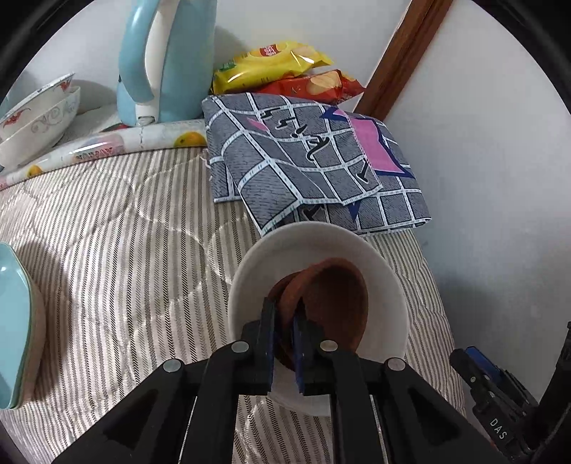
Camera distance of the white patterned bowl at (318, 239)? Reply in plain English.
Relative to the camera, the white patterned bowl at (318, 239) sits at a depth of 0.152 metres.
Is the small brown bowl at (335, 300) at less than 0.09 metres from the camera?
No.
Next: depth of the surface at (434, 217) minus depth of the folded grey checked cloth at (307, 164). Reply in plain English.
The surface at (434, 217) is more remote from the camera than the folded grey checked cloth at (307, 164) by 0.142 metres.
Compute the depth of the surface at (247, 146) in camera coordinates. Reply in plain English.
Relative to the camera, the surface at (247, 146) sits at a depth of 0.162 metres.
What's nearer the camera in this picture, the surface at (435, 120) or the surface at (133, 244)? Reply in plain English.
Of the surface at (133, 244) and the surface at (435, 120), the one nearer the lens is the surface at (133, 244).
